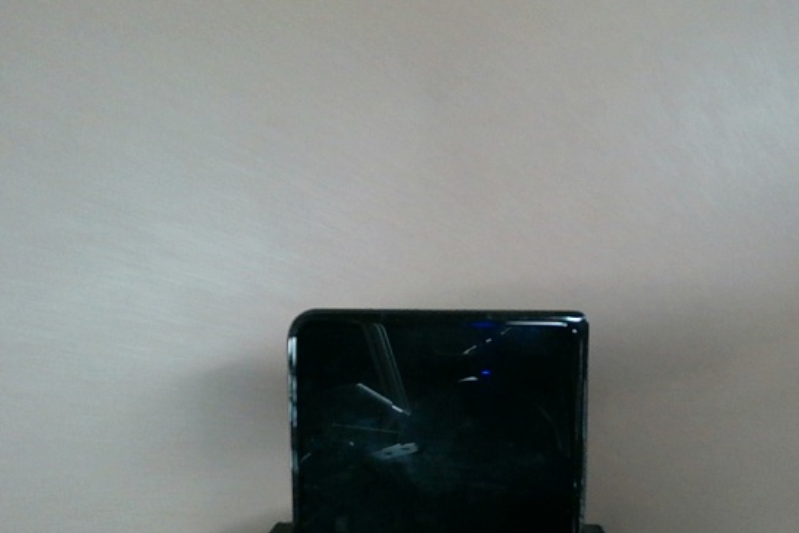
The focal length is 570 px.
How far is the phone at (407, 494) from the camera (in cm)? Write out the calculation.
Actual size ≈ 7.0 cm
Endpoints: (293, 494), (583, 494)
Size in pixels = 583 − 293 = 290 px
Depth = focal length × actual size ÷ size in pixels = 570 × 7.0 ÷ 290 = 13.8 cm
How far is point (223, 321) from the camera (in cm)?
17.4
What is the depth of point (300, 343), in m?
0.133
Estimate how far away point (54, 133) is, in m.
0.163
